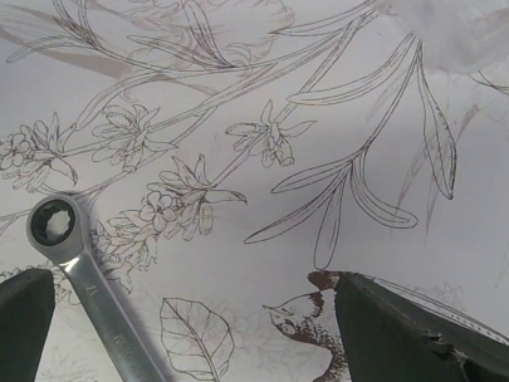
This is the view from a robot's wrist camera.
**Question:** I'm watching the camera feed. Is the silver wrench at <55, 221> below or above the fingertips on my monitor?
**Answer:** above

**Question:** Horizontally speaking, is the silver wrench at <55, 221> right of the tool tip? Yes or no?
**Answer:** no

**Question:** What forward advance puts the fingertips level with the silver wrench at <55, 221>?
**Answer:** approx. 9.3 cm

